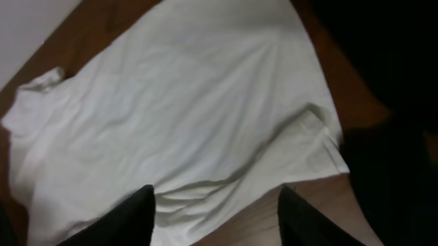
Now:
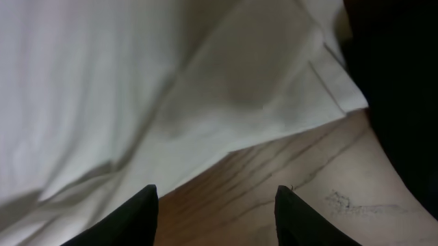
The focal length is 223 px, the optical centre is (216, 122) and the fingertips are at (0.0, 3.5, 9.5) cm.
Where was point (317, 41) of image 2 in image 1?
[325, 132]
